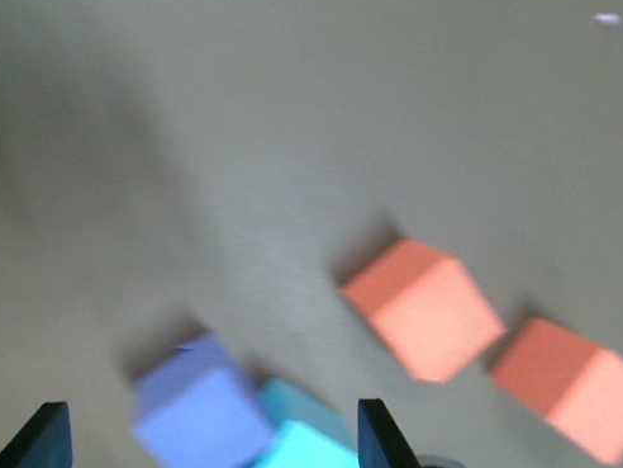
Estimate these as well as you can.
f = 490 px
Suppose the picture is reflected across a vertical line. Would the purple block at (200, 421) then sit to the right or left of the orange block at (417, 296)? right
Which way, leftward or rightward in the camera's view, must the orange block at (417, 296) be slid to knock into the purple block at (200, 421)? leftward
